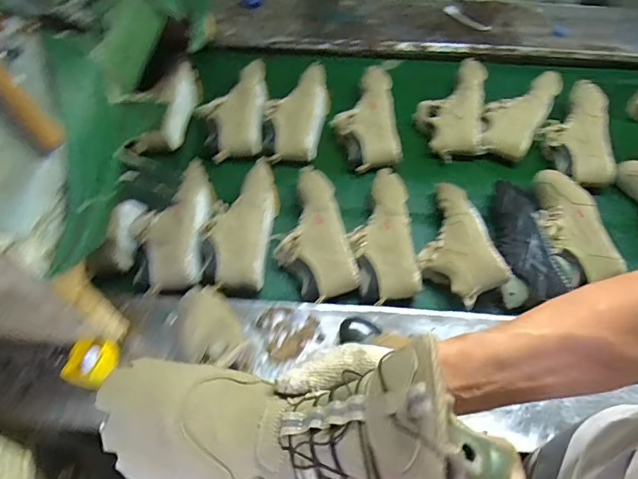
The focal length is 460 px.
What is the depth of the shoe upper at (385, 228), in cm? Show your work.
Endpoints: (379, 169), (400, 300)
True size ≈ 26.4 cm
Size in pixels = √((400 - 379)² + (300 - 169)²) = 133 px
Depth = focal length · true size / size in pixels = 460 · 26.4 / 133 = 91.3 cm
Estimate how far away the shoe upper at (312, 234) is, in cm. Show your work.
Endpoints: (300, 169), (337, 296)
True size ≈ 26.7 cm
Size in pixels = √((337 - 300)² + (296 - 169)²) = 132 px
Depth = focal length · true size / size in pixels = 460 · 26.7 / 132 = 93.0 cm
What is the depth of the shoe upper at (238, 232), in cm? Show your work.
Endpoints: (260, 158), (231, 289)
True size ≈ 27.4 cm
Size in pixels = √((260 - 231)² + (289 - 158)²) = 134 px
Depth = focal length · true size / size in pixels = 460 · 27.4 / 134 = 94.1 cm
